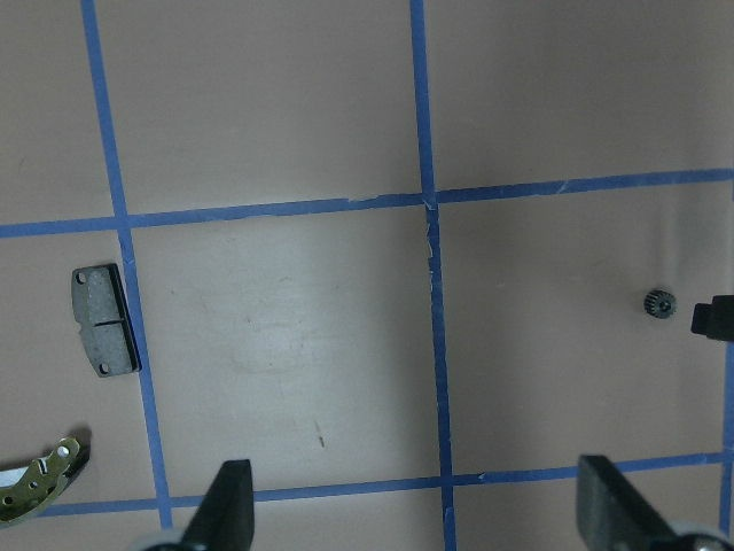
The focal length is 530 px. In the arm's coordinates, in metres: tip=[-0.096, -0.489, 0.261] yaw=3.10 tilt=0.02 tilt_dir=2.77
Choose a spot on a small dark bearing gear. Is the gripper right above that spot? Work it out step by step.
Small dark bearing gear: at (661, 303)
Where the gripper would land: (381, 308)
Gap right in the picture ≈ 0.224 m
Gap up in the picture ≈ -0.001 m
Picture right, in the arm's axes = (cos(yaw), sin(yaw)) = (cos(3.10), sin(3.10)) = (-0.999, 0.042)
Picture up, in the arm's axes = (-sin(yaw), cos(yaw)) = (-0.042, -0.999)
Move = gap right * picture right + gap up * picture up = 0.224 * (-0.999, 0.042) + (-0.001) * (-0.042, -0.999) = (-0.224, 0.010) m
New position = tip + move = (-0.096, -0.489) + (-0.224, 0.010) = (-0.320, -0.479) m
Distance to move = sqrt((-0.224)^2 + 0.010^2) = 0.224 m
Lined up (within 0.02 m)? 0.224 >= 0.02, so no
